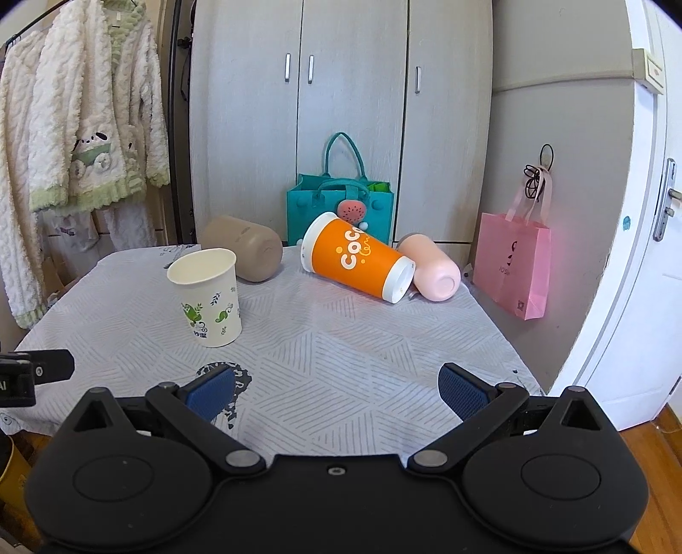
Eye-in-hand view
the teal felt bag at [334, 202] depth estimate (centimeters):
83.0
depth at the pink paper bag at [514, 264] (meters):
0.820
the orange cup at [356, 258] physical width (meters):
0.070
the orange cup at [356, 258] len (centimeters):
14.8
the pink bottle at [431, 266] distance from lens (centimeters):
38.2
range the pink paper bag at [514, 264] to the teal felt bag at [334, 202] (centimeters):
55.0
